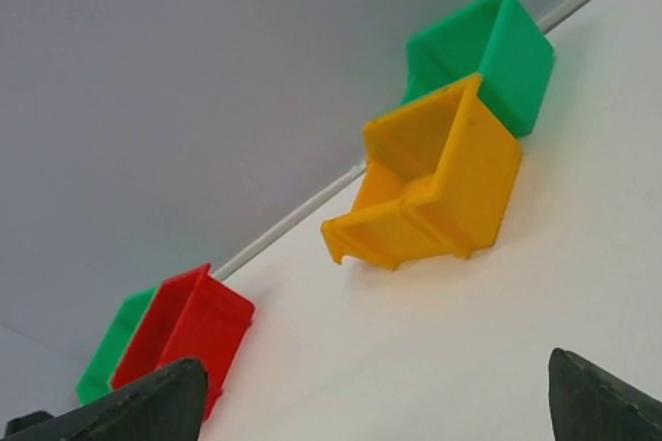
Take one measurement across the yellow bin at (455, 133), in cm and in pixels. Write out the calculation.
True size ≈ 18.0 cm
Edge pixels: (322, 231), (519, 143)
Apparent size = √((519 - 322)² + (231 - 143)²) = 216 px
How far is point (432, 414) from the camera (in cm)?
41.3
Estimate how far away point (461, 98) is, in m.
0.473
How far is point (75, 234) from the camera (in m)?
0.817
